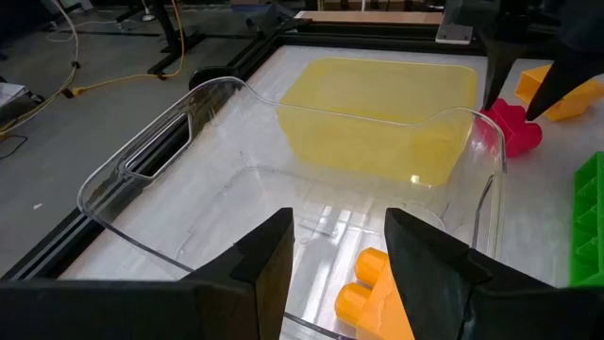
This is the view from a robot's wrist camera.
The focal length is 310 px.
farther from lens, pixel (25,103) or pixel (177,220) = Pixel (25,103)
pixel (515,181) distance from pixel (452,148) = 4 inches
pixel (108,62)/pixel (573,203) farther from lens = Pixel (108,62)
